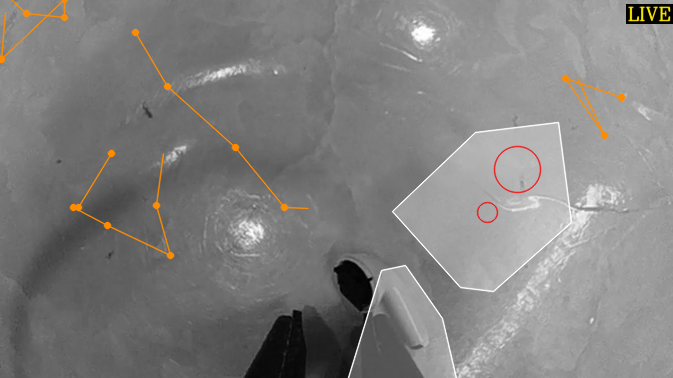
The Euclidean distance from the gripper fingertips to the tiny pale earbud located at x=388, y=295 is 18 millimeters.
